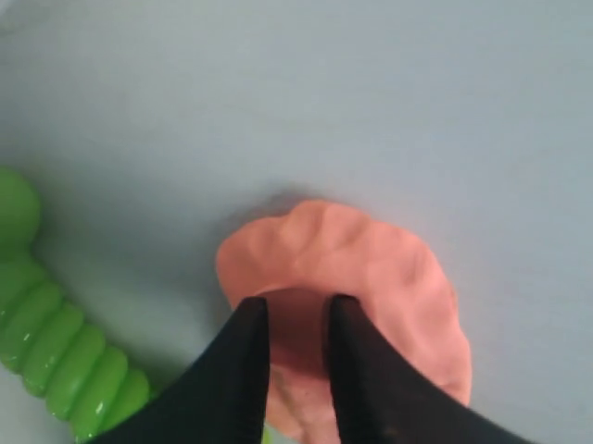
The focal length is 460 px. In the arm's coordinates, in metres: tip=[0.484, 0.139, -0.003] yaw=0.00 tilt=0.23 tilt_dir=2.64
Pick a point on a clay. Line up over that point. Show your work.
Clay: at (318, 252)
Spot straight below the gripper: (301, 331)
Offset right in the picture ≈ 0.004 m
Offset up in the picture ≈ 0.023 m
Picture right, in the arm's axes = (cos(yaw), sin(yaw)) = (cos(0.00), sin(0.00)) = (1.000, 0.000)
Picture up, in the arm's axes = (-sin(yaw), cos(yaw)) = (0.000, 1.000)
Move = offset right * picture right + offset up * picture up = 0.004 * (1.000, 0.000) + 0.023 * (0.000, 1.000) = (0.004, 0.023) m
Goal = tip + move = (0.484, 0.139) + (0.004, 0.023) = (0.488, 0.162) m
Length of the move = sqrt(0.004^2 + 0.023^2) = 0.023 m
Lined up to begin with (within 0.02 m)? 0.023 >= 0.02, so no
